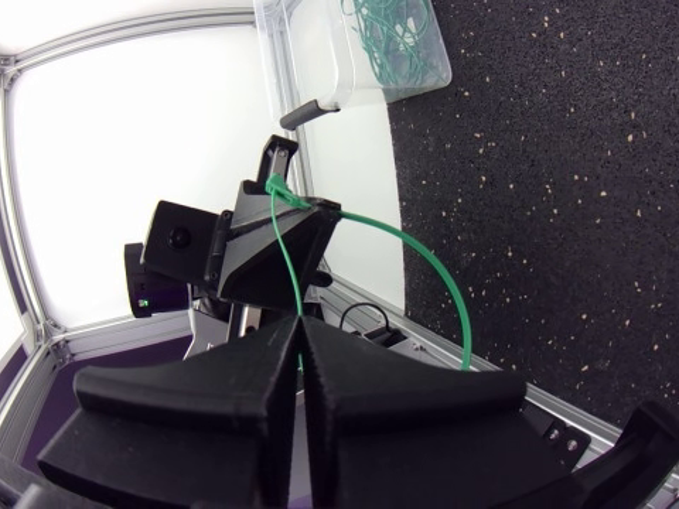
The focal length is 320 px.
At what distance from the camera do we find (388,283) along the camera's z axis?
1.959 feet

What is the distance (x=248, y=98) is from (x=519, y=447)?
0.828 metres

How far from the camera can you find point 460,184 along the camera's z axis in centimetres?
37.5

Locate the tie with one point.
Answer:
(451,286)

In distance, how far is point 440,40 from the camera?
1.018 feet

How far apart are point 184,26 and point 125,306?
71.0cm

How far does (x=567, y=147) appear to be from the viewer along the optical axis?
235 mm

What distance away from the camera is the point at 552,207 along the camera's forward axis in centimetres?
27.0

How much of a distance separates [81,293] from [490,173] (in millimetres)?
864

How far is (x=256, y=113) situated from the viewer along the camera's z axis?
72.7 cm

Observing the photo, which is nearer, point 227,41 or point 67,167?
point 67,167

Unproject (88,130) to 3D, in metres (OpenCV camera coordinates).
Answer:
(-0.571, -0.283, 0.532)

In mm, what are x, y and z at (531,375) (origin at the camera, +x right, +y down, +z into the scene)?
(241, 151, 329)

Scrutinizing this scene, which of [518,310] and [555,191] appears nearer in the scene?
[555,191]

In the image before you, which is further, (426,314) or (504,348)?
(426,314)

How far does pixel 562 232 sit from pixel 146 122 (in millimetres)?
799

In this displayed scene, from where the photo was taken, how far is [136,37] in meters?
0.521

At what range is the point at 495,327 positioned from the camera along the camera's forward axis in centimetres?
37.5
